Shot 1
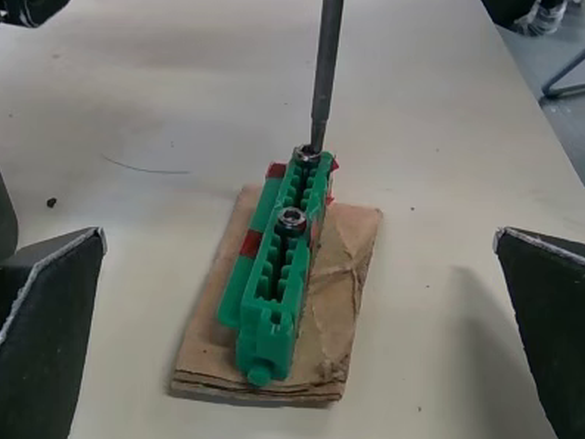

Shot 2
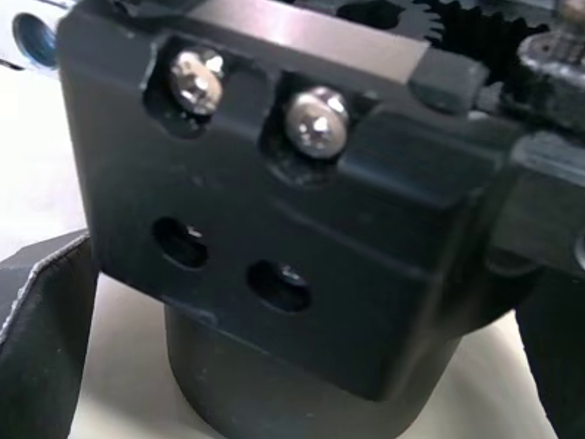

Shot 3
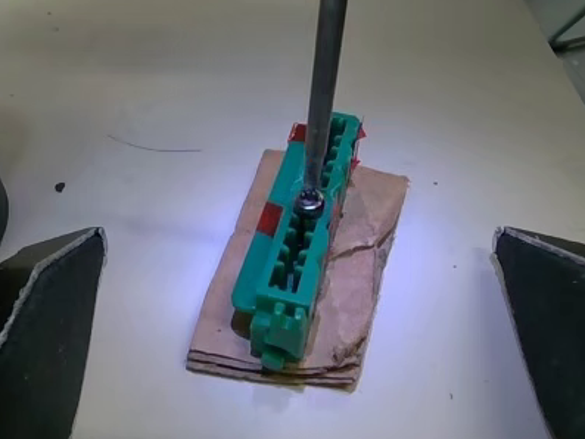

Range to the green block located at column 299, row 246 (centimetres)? Around 9.7 cm.
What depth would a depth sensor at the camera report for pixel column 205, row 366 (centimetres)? Around 9.4 cm.
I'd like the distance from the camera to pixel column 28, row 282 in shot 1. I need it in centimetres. Around 7.0 cm.
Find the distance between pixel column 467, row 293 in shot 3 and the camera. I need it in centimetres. Around 10.8 cm.
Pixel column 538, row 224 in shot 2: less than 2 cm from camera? No.
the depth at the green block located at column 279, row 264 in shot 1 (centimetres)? Around 10.0 cm.
